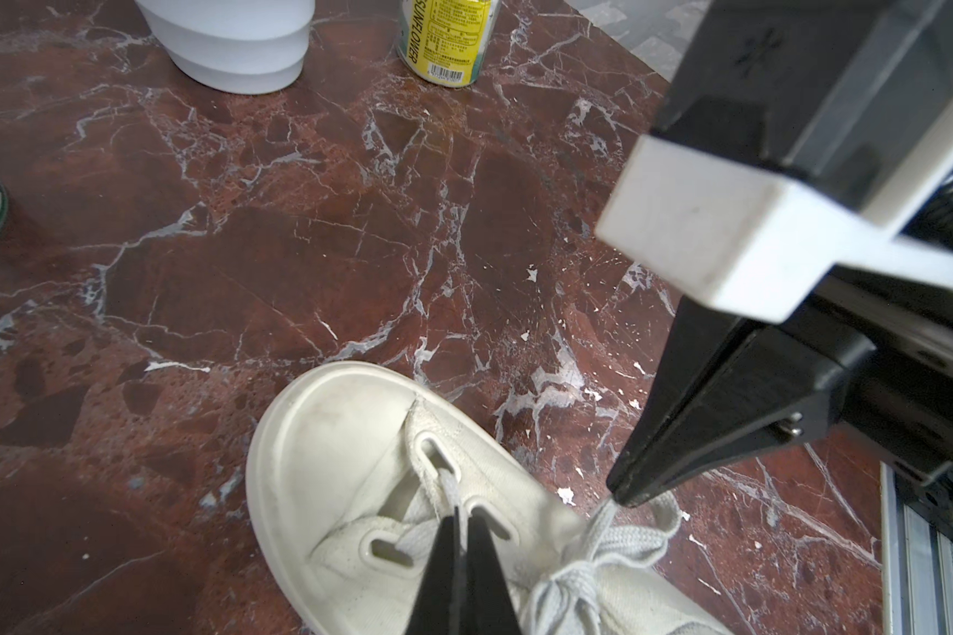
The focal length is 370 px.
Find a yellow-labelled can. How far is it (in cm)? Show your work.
Location: (443, 39)
Opposite edges: (397, 44), (487, 44)
Apparent span = 487 - 397 = 90 px
True span ≈ 8.0 cm
Depth = focal length · true span / apparent span = 370 · 8.0 / 90 = 32.9 cm
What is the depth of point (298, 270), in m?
0.224
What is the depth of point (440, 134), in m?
0.314
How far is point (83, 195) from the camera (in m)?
0.206
